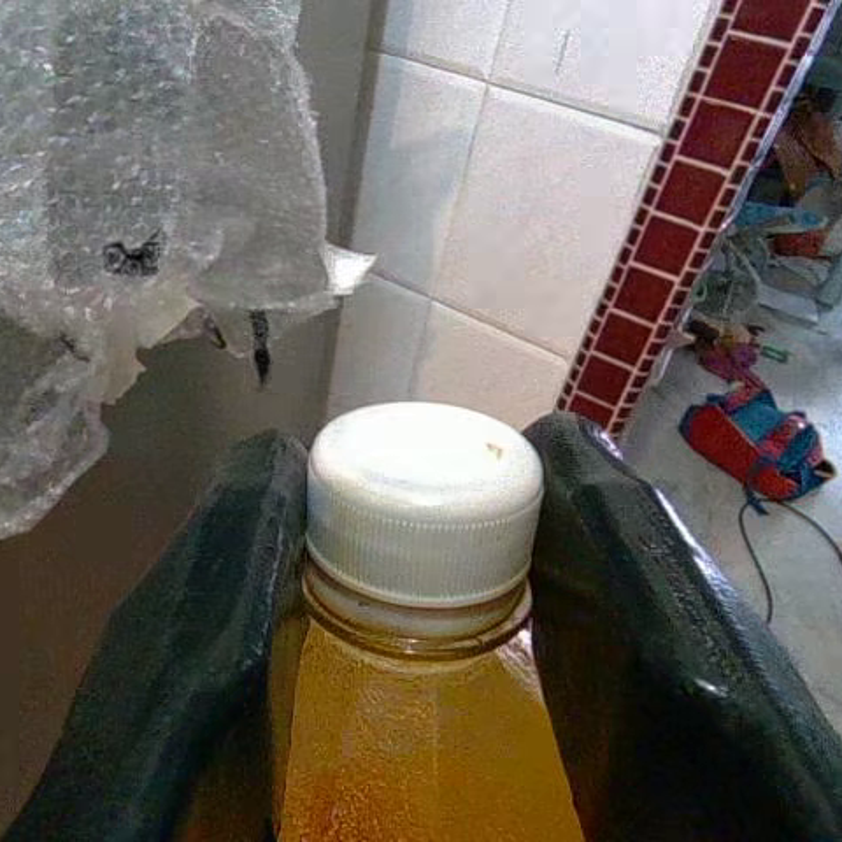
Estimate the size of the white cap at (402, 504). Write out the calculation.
Actual size ≈ 2.6 cm
Edge pixels: (310, 502), (540, 507)
Size in pixels = √((540 − 310)² + (507 − 502)²) = 230 px
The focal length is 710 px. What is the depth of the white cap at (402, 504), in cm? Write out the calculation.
Depth = focal length × actual size ÷ size in pixels = 710 × 2.6 ÷ 230 = 8.0 cm
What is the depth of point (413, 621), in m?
0.079
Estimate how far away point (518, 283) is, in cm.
75.4
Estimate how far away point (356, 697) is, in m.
0.084
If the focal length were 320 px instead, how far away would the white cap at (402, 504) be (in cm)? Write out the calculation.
Depth = focal length × actual size ÷ size in pixels = 320 × 2.6 ÷ 230 = 3.6 cm
